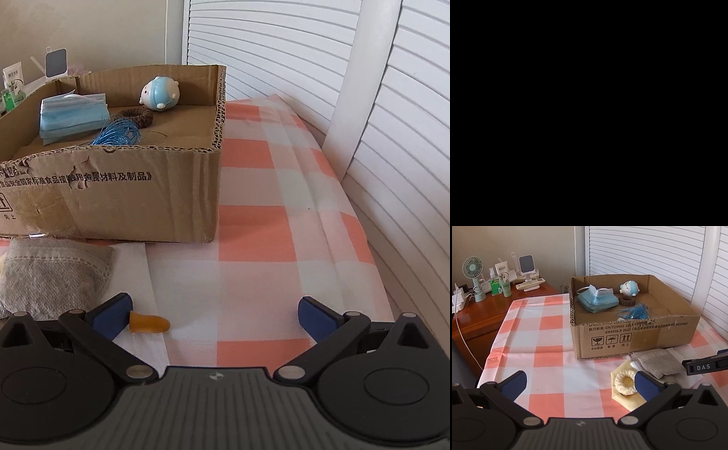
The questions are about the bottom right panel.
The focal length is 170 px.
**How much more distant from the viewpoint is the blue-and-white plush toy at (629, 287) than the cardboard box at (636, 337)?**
approximately 0.159 m

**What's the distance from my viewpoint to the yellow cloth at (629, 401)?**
approximately 0.223 m

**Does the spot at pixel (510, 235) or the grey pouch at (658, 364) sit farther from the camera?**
the spot at pixel (510, 235)

